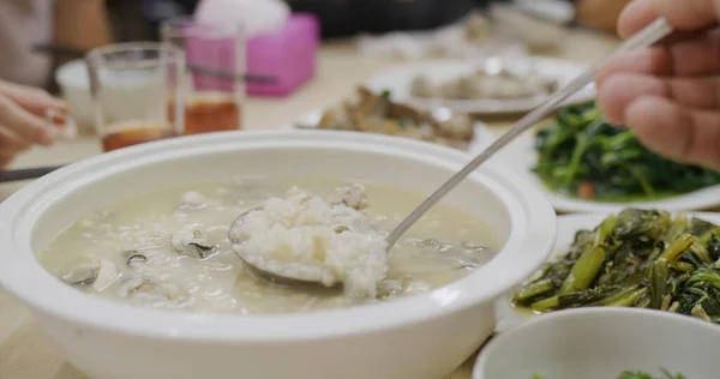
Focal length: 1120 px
> Compare the depth of the white plate at column 466, row 66 and the drinking glass at column 210, row 73. Which is farther?
white plate
> the camera and the metal spoon at column 455, row 180 more than 20 inches apart? (yes/no)
yes
> Pixel column 597, row 126 is less than 14 inches from camera, true? (yes/no)
no
> Work out how far the tissue box at column 285, row 55 is from the camera's viewpoint. Report lengths in inches. Digits only.
41.5
> The drinking glass at column 210, row 73 and the white plate at column 466, row 66: distance? Report lengths in inches. Digits only.
13.1
